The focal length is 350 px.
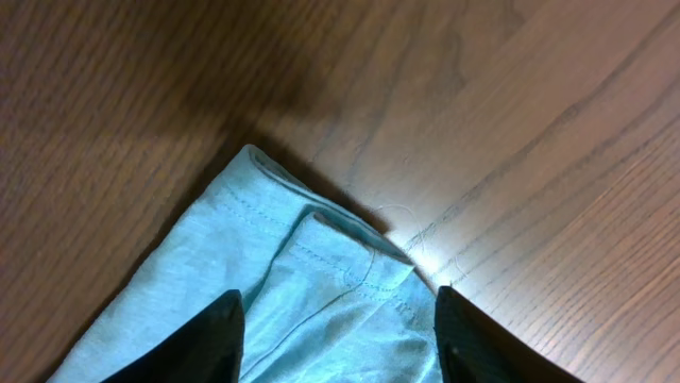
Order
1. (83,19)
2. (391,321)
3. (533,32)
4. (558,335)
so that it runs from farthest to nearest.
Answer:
(558,335) > (391,321) > (533,32) > (83,19)

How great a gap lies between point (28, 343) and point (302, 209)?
5.87 inches

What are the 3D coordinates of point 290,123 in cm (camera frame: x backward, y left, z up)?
(-15.0, 2.0, 2.9)

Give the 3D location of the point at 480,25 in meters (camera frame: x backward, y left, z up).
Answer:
(-0.149, -0.062, 0.072)

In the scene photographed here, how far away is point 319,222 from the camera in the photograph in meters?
0.141

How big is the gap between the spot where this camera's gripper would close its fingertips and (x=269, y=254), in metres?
0.070

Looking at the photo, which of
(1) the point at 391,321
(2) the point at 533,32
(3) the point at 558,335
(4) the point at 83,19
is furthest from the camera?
(3) the point at 558,335

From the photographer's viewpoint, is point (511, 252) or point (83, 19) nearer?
point (83, 19)

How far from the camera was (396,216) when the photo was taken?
0.553ft

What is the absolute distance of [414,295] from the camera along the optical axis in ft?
0.558

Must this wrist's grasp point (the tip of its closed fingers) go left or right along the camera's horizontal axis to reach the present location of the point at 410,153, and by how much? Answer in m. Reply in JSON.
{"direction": "right", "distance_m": 0.035}

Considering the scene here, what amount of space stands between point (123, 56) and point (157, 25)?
0.061ft

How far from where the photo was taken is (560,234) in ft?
0.601

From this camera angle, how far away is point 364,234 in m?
0.151

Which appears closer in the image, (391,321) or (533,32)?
(533,32)

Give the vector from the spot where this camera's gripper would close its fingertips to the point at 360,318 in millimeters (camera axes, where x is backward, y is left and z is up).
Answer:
(-78, -12, -30)

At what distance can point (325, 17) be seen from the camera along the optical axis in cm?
14.0

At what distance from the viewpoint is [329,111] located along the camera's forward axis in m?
0.151

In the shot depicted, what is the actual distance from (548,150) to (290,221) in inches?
5.13

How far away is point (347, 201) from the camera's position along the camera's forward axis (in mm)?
164

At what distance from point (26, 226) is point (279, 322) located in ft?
0.394

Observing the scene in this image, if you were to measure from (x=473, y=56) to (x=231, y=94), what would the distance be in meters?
0.107

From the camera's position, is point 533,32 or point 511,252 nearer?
point 533,32

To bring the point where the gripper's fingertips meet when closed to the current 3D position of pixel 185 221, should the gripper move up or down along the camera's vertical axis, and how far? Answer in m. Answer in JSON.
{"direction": "up", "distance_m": 0.021}

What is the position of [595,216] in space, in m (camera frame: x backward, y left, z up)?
(-0.183, -0.138, -0.014)

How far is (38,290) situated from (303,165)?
135mm

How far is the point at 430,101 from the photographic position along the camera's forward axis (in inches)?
6.11
